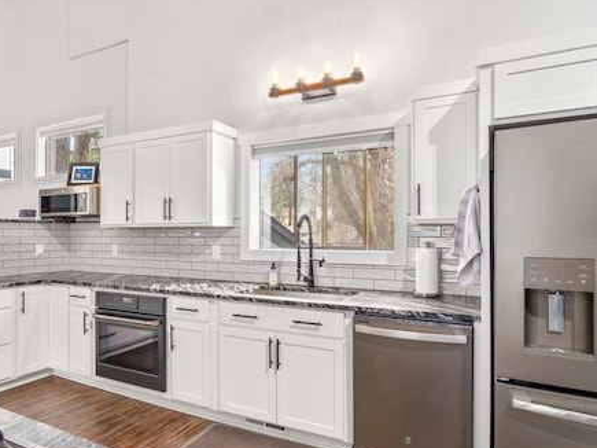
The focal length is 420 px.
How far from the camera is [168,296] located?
310 centimetres

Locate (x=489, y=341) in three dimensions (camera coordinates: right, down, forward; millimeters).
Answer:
(930, 576, 2110)

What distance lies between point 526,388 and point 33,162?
5213 millimetres

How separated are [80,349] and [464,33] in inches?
152

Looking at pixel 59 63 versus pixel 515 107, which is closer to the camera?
pixel 515 107

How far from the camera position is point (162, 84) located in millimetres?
4045

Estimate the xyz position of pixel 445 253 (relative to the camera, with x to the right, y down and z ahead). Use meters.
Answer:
(0.96, 0.20, 2.83)

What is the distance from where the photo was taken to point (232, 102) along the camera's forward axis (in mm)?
3703

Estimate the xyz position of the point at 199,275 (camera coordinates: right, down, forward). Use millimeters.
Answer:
(-898, 466, 3776)

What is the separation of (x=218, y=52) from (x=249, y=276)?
2.00 m

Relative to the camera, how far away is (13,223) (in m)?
4.02

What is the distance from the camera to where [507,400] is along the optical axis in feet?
6.48

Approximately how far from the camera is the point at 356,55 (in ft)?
10.3

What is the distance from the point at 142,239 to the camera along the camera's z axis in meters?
4.10

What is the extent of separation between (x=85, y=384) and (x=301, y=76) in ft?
10.5

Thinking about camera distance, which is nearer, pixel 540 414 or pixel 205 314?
pixel 540 414

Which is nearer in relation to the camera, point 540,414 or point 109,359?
point 540,414

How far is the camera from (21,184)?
4.91 metres

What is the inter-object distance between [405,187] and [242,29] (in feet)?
6.55

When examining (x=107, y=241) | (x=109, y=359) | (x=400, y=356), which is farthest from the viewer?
(x=107, y=241)

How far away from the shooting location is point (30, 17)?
194 inches

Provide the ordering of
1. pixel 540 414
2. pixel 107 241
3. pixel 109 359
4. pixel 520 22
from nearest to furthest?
pixel 540 414 → pixel 520 22 → pixel 109 359 → pixel 107 241

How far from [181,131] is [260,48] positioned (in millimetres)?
960
